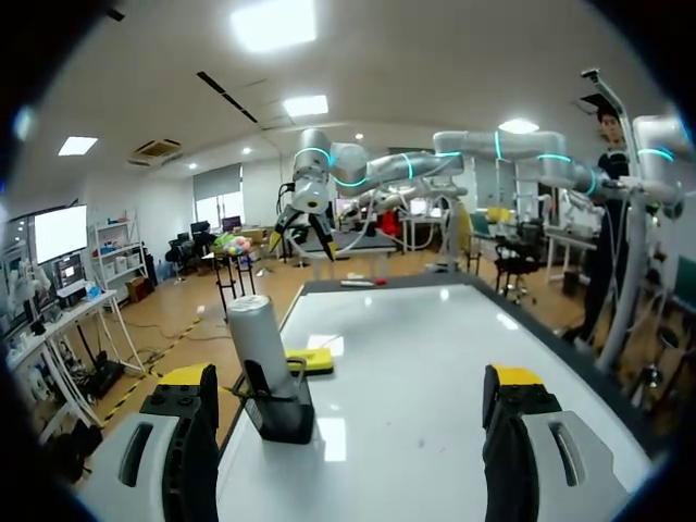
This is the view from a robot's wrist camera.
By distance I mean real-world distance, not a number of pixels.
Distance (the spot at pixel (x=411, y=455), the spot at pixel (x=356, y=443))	0.07 m.
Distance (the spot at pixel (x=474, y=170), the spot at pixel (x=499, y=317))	5.12 m.
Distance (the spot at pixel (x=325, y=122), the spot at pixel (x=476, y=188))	3.55 m.
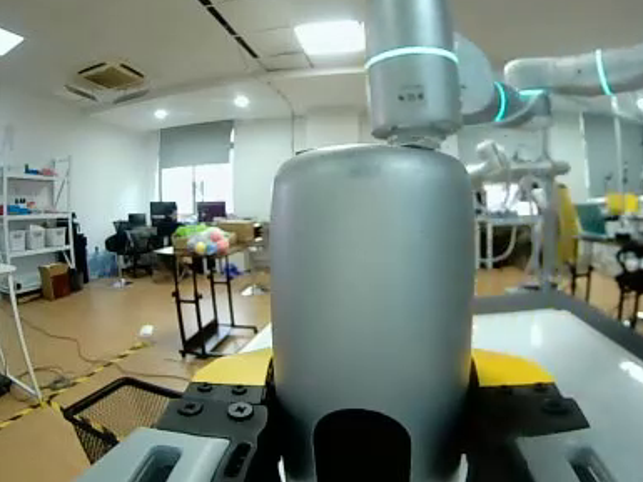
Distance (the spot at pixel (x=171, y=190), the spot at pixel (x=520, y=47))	5.27 m.
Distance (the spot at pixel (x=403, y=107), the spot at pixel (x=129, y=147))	5.98 m.
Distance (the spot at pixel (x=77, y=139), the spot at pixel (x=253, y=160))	2.79 m.
